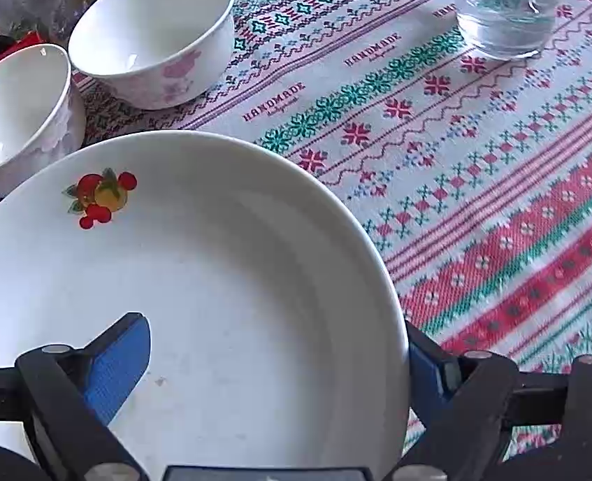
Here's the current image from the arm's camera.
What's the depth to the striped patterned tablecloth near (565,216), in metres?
Approx. 0.240 metres
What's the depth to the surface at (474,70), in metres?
Approx. 0.293 metres
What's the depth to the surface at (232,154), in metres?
Approx. 0.152 metres
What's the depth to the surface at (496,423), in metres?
Approx. 0.073 metres
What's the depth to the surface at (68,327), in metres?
Approx. 0.155 metres
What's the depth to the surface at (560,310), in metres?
Approx. 0.220 metres
